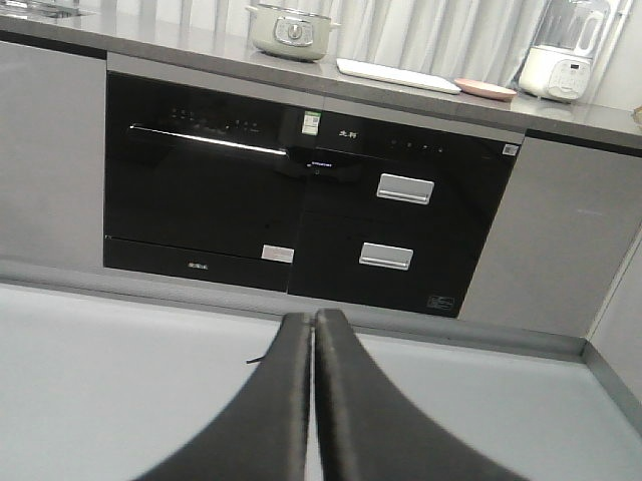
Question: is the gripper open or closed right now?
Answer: it looks closed

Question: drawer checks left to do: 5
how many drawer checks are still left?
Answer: there are 5 drawer checks left.

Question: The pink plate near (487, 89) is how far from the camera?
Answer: around 1.53 m

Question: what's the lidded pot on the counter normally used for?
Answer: it's normally used for cooking food.

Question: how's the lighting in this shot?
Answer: it's bright and fairly even, with the background washed out to white.

